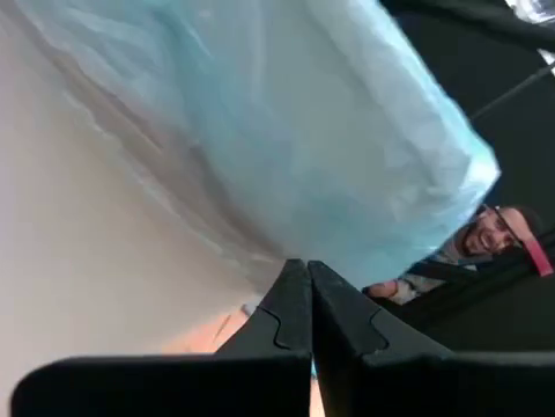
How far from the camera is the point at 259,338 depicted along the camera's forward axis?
0.200ft

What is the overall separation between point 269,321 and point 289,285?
18mm

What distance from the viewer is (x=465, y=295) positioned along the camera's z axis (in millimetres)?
535

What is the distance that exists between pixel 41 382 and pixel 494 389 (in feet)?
0.14

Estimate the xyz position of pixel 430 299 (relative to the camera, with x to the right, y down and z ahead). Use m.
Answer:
(0.224, 0.133, 0.545)

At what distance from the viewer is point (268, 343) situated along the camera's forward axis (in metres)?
0.06

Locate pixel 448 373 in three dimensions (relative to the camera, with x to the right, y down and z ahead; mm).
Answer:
(17, 16, 37)

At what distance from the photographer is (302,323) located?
0.221 ft

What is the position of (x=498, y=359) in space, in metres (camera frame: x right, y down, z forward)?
(0.021, 0.014, 0.035)

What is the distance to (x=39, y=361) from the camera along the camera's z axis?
251 mm

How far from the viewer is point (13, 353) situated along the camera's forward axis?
0.803ft

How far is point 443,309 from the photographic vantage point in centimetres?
54.3

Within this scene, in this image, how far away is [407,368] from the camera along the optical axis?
4.5 cm

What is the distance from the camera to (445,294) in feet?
1.77

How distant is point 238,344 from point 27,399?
3.0cm
